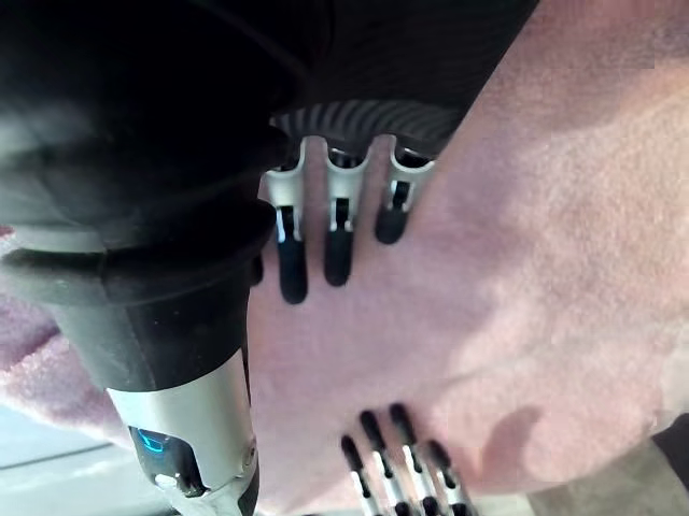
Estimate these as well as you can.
Query: Depth to the towel located at column 517, row 269, please.
Result: 7.3 inches
Query: quick check: pixel column 576, row 61 or pixel column 446, row 116 closer to cam?
Result: pixel column 446, row 116
Query: Length of the straight line joining pixel column 659, row 226 and the towel located at column 517, row 269?
Result: 2.8 inches
